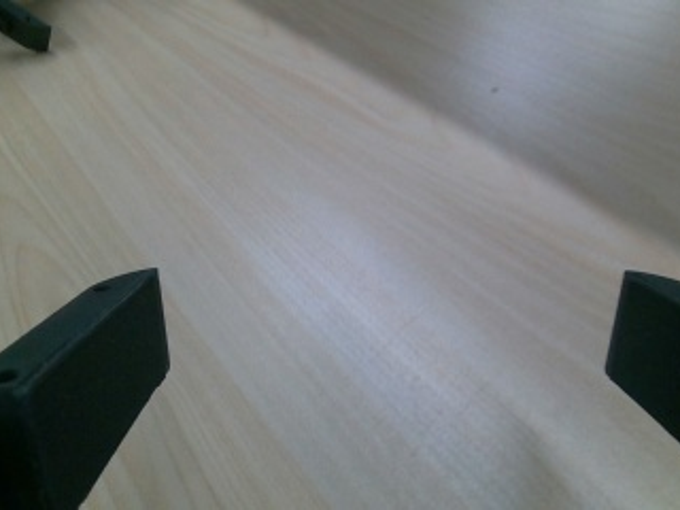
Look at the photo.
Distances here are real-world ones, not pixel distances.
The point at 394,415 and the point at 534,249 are 8.0cm apart.
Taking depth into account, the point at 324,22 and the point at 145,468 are 25.2cm apart.
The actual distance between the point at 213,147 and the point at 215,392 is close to 12.1cm.
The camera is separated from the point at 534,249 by 16.7cm.
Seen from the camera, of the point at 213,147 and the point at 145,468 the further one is the point at 213,147.
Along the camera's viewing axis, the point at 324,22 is 27.7cm out.
